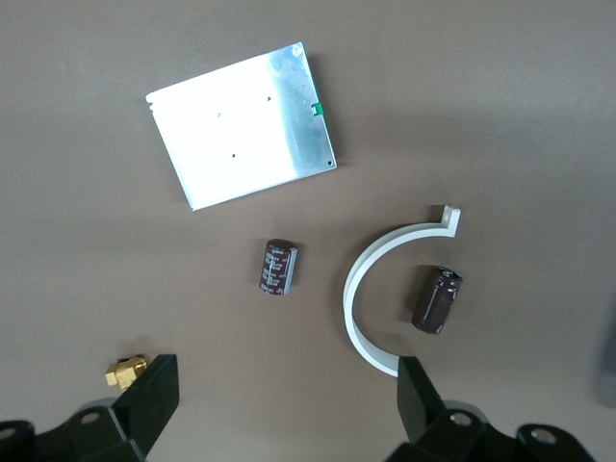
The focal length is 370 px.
Operator: If y grows downward from the top of the photo, does the white curved bracket have a smaller y than the small dark capacitor at (x=281, y=252)?
Robot: no
Operator: To open up the sideways distance to the white curved bracket, should the arm shift left or right as seen by the wrist camera?
Robot: left
Operator: Suppose the picture is rotated 270 degrees counterclockwise. Is the dark brown electrolytic capacitor at (x=437, y=297) then in the bottom or top half?
Robot: bottom
Operator: To fix the centring error on the dark brown electrolytic capacitor at (x=437, y=297), should the camera be rotated left or right?
Robot: right
Operator: Would pushing the white curved bracket to the left, as seen from the camera, move it toward the small dark capacitor at (x=281, y=252)?
Robot: yes
